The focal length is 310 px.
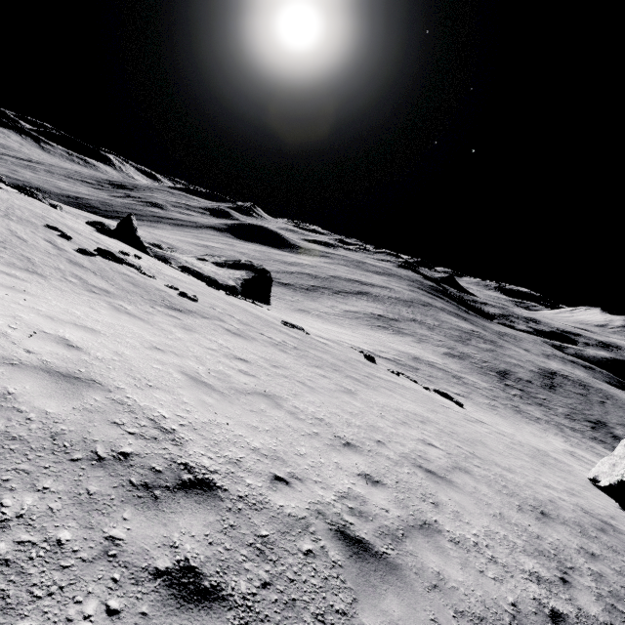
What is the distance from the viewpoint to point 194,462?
395cm

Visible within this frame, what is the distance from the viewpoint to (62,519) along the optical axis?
261 centimetres

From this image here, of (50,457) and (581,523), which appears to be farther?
(581,523)

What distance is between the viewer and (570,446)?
25.6 meters

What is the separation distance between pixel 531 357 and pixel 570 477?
6136cm

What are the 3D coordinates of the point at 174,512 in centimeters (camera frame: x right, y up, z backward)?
(-142, -205, -321)

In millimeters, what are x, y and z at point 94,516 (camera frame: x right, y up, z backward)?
(-1926, -1797, -2758)

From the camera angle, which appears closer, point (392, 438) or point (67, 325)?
point (67, 325)

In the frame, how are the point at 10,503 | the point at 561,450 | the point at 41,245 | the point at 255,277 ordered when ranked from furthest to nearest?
the point at 255,277 → the point at 561,450 → the point at 41,245 → the point at 10,503

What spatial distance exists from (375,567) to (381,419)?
605 centimetres

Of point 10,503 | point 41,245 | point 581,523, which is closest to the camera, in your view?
point 10,503

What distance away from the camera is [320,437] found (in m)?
6.93

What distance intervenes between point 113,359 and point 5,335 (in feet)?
4.68

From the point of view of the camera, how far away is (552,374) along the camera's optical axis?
55250mm

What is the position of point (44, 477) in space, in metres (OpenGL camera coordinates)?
(-2.41, -1.48, -2.81)

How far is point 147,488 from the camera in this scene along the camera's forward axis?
327 centimetres

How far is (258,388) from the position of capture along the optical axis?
7.87 m

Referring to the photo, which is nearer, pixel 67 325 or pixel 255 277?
pixel 67 325

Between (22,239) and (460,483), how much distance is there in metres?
15.2

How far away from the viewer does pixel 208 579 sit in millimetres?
2832

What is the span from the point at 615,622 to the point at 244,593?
6942 mm

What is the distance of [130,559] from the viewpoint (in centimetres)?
263

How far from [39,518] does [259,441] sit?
3284 mm
